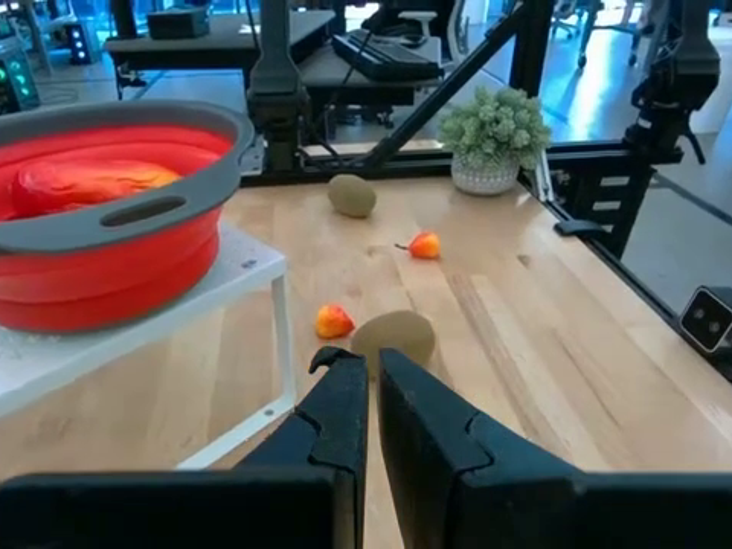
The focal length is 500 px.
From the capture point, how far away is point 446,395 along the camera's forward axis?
0.082 m

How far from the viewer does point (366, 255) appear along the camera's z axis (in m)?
0.585

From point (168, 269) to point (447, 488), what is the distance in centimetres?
21.4

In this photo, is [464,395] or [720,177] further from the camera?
[720,177]

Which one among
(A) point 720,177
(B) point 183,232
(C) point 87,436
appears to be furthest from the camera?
(A) point 720,177

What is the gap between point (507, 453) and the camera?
0.064 m

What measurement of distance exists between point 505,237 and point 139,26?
3.457ft

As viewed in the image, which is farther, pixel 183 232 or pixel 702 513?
pixel 183 232

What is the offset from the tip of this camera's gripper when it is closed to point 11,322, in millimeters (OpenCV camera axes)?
(-175, 4, 118)

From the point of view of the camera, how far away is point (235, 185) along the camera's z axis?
21.1 centimetres

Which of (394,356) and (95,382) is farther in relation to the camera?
(95,382)

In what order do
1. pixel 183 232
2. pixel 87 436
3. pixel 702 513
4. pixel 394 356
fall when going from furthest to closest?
pixel 87 436
pixel 183 232
pixel 394 356
pixel 702 513

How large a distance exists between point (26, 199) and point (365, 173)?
1.796ft

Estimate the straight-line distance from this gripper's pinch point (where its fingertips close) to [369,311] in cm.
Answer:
38.3

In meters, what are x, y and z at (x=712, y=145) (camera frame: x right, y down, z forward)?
(2.231, -0.831, 3.377)

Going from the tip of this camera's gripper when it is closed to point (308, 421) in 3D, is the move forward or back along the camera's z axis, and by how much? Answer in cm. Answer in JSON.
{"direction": "back", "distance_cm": 3.9}

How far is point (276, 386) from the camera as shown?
1.323 ft

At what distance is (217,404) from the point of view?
0.385m

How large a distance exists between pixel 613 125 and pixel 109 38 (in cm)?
325.3

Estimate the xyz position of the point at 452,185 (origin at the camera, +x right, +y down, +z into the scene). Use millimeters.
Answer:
(129, -135, 765)

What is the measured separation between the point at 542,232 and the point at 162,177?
1.606 feet

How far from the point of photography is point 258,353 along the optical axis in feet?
1.435

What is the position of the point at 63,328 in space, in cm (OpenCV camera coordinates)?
(-14.8, 2.7, 22.9)

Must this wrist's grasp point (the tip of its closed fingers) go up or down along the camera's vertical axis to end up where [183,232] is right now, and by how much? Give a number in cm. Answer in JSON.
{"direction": "up", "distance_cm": 4.0}

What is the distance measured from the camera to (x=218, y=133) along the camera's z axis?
0.304m

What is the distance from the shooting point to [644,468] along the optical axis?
34.8 centimetres

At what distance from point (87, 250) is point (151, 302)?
0.277 ft
